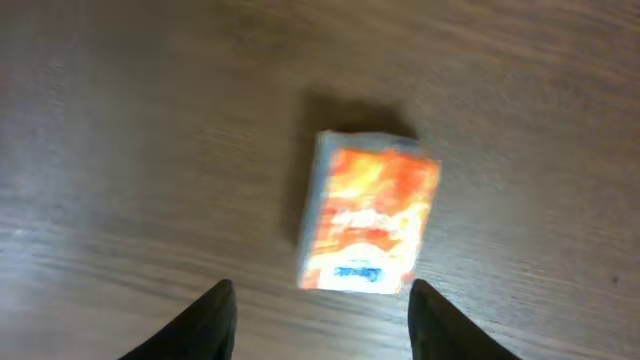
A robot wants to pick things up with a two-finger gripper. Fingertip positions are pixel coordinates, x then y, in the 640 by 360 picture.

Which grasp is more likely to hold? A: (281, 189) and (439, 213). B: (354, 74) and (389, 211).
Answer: A

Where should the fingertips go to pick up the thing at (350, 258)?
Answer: [[291, 194], [428, 213]]

